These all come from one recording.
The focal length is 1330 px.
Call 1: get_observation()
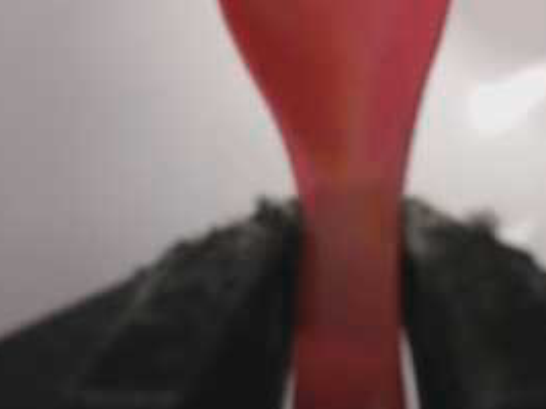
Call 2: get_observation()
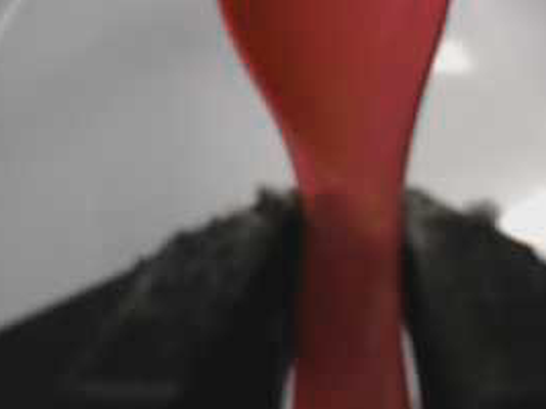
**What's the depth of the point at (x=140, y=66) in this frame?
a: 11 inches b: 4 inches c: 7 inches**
a

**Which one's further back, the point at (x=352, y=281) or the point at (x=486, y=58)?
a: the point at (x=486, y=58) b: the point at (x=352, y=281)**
a

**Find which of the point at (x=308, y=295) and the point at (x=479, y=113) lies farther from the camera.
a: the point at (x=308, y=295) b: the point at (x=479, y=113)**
b

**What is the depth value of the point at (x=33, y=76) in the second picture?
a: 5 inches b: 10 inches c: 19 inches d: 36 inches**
b

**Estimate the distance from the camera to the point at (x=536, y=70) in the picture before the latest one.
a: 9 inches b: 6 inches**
a

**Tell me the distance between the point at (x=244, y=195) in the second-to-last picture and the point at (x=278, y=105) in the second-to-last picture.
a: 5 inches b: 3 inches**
b

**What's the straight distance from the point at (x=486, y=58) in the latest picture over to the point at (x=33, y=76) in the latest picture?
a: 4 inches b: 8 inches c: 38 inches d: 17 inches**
a

